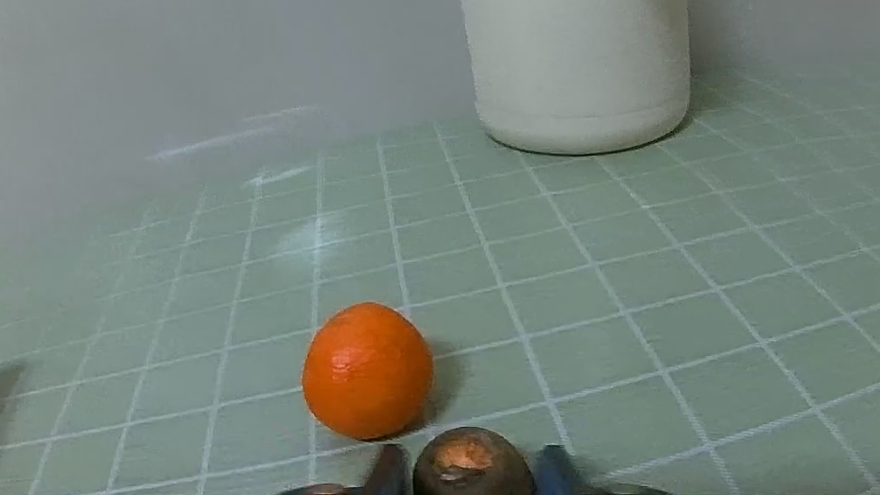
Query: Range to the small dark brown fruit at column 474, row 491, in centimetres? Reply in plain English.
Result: The distance between the lens and the small dark brown fruit at column 474, row 491 is 14.2 centimetres.
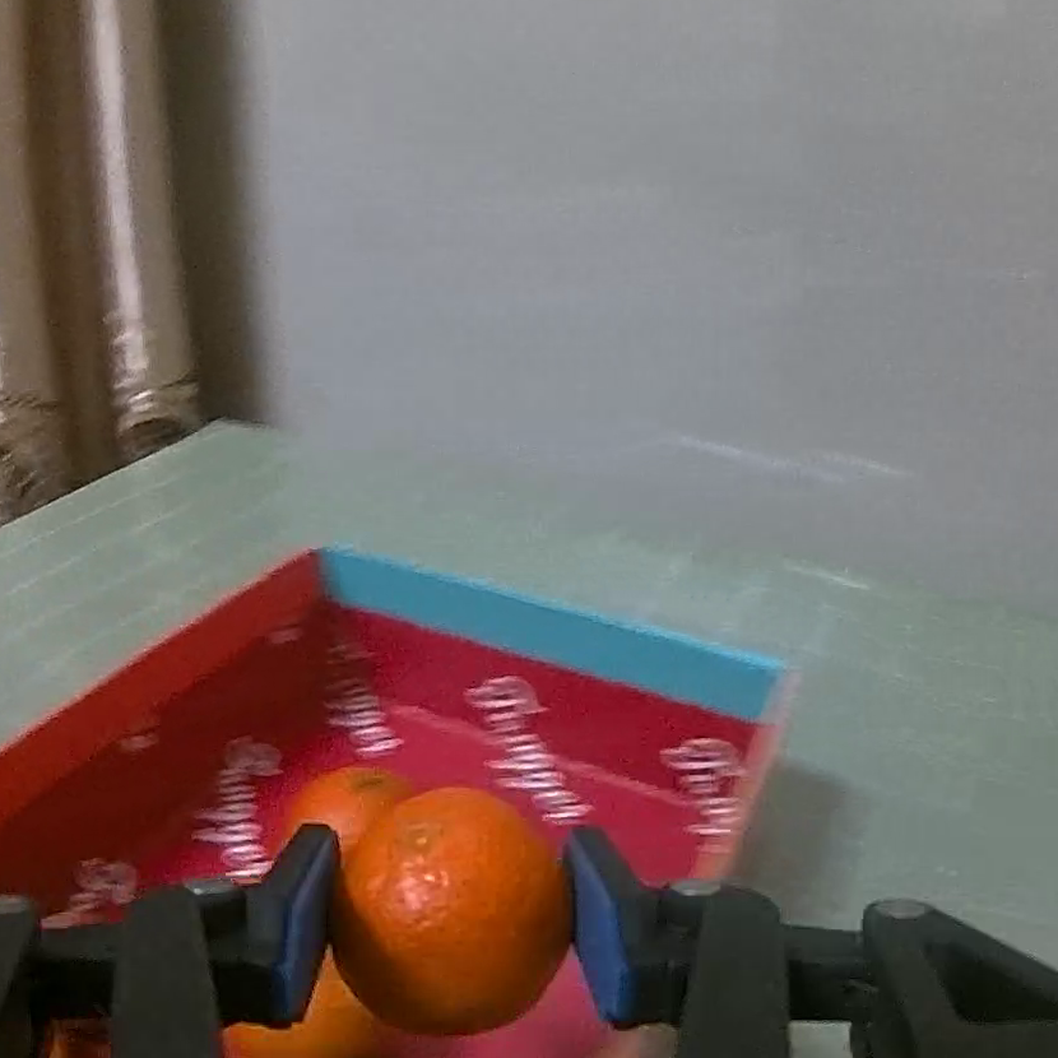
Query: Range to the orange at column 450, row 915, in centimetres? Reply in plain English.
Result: The distance between the lens and the orange at column 450, row 915 is 11.4 centimetres.
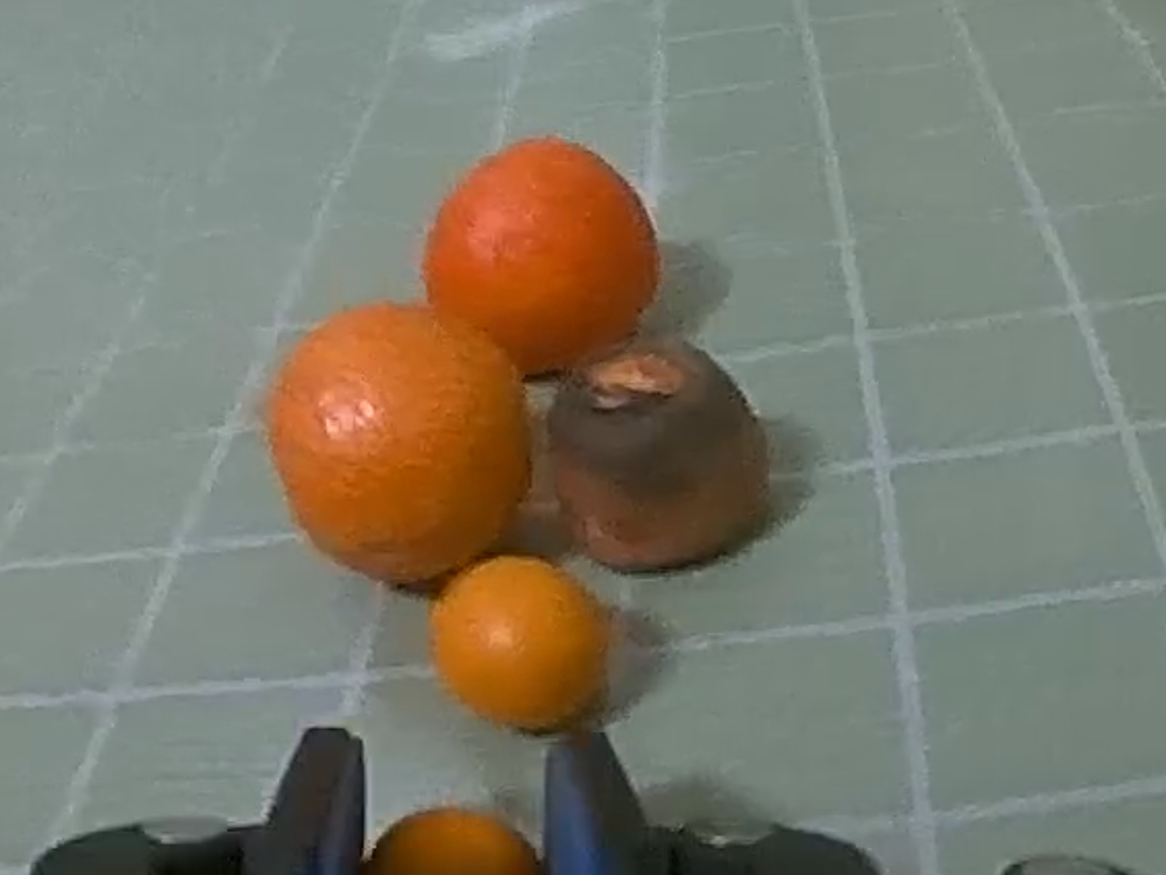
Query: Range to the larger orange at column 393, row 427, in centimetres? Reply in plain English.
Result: The distance between the lens and the larger orange at column 393, row 427 is 19.4 centimetres.
